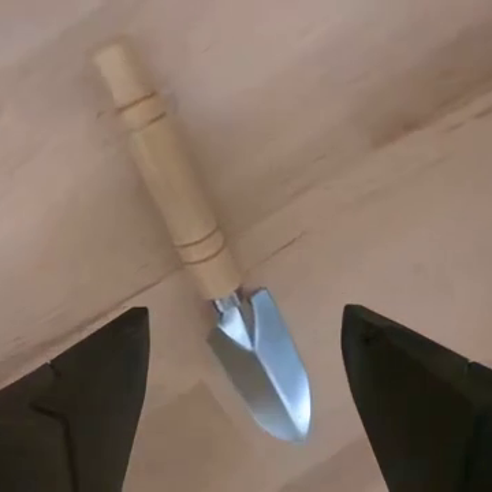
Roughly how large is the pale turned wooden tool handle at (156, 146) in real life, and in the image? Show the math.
Real size ≈ 9.4 cm
Edges: (109, 45), (225, 295)
Apparent size = √((225 − 109)² + (295 − 45)²) = 276 px
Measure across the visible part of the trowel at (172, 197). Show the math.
Real size ≈ 17.1 cm
Edges: (94, 54), (305, 438)
Apparent size = √((305 − 94)² + (438 − 54)²) = 438 px
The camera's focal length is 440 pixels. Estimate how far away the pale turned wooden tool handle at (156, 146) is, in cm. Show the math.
Depth = focal length × real size / apparent size = 440 × 9.4 / 276 = 15.0 cm
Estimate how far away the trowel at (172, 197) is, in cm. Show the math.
Depth = focal length × real size / apparent size = 440 × 17.1 / 438 = 17.2 cm
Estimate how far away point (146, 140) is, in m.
0.147
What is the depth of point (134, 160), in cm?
15.1
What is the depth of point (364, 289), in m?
0.182
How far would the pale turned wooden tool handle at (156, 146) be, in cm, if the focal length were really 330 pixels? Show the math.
Depth = focal length × real size / apparent size = 330 × 9.4 / 276 = 11.2 cm
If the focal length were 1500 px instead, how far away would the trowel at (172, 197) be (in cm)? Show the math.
Depth = focal length × real size / apparent size = 1500 × 17.1 / 438 = 58.6 cm
